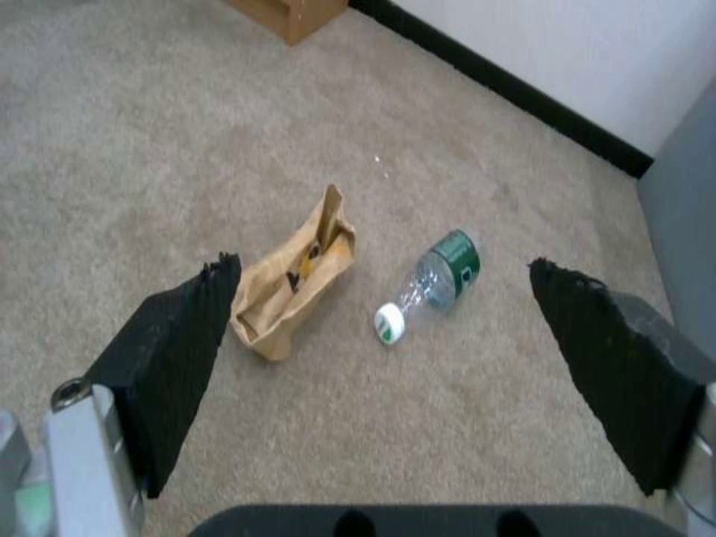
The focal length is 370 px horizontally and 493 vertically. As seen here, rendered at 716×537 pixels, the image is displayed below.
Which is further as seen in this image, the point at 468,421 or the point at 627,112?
the point at 627,112

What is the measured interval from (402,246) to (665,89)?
74.6cm

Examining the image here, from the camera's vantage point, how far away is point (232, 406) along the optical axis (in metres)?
0.321

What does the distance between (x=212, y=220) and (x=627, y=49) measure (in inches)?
35.93

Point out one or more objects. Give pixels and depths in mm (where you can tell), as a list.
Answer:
- crumpled tan paper bag [294,288]: 386 mm
- small clear bottle [428,284]

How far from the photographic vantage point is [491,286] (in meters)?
0.513

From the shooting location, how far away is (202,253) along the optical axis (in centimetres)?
40.1

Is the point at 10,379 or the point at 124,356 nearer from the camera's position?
the point at 124,356

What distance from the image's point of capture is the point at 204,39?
2.174 feet

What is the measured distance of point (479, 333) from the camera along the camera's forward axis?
45.8 cm

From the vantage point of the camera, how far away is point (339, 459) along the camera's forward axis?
324 mm

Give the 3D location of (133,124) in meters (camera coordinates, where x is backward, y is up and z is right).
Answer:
(-0.485, 0.147, -0.305)

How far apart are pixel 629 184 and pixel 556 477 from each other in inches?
29.26

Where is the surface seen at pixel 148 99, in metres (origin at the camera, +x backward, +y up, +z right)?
(-0.525, 0.187, -0.307)

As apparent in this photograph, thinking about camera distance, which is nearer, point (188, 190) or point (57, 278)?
point (57, 278)

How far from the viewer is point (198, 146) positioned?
19.65 inches

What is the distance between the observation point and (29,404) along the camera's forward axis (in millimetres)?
274
